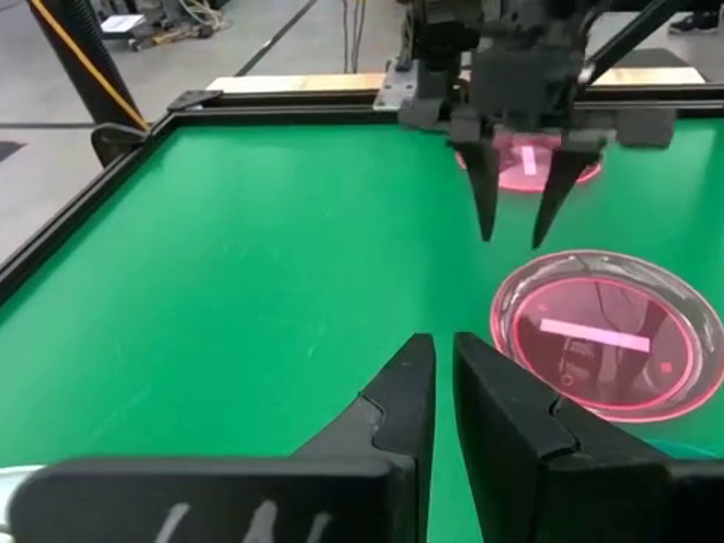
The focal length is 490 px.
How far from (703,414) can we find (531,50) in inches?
9.60

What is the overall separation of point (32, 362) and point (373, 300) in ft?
0.887

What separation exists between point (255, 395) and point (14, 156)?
3.037 meters

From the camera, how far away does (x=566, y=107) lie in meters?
0.296

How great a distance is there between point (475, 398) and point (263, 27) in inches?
174.01

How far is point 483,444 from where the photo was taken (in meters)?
0.082

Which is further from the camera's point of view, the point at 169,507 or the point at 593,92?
the point at 593,92

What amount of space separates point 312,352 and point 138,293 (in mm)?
182

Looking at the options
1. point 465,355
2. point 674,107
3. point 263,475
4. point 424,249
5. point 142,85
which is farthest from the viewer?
point 142,85

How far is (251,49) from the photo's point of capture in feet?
11.840

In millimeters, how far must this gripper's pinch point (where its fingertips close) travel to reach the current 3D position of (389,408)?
41

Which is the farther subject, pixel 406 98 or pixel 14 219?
pixel 14 219

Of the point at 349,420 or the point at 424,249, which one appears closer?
the point at 349,420

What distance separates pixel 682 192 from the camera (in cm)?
45.0

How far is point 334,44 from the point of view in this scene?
3506 millimetres

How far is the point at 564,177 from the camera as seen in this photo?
32.7 centimetres

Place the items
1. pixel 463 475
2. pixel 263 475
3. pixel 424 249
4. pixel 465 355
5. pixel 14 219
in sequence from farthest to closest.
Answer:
pixel 14 219
pixel 424 249
pixel 463 475
pixel 465 355
pixel 263 475

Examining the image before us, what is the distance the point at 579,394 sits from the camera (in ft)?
1.009

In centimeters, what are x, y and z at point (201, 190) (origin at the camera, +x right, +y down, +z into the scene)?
(-17.8, -9.0, 56.0)

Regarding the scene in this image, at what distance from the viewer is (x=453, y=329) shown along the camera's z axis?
0.365 m

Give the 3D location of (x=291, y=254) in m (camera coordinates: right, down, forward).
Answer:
(-0.063, -0.016, 0.455)

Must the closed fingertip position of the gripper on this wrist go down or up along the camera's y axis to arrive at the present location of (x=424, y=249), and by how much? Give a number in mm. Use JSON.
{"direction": "up", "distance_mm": 40}

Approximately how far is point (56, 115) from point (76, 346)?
3.271m

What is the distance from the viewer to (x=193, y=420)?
335mm

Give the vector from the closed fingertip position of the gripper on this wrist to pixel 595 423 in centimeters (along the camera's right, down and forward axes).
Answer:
(1.4, 0.0, -4.5)

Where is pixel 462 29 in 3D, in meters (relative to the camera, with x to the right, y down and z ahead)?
(0.117, -0.282, 0.563)

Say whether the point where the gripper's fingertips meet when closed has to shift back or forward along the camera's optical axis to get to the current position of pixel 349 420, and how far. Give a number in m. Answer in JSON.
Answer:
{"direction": "back", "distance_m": 0.041}
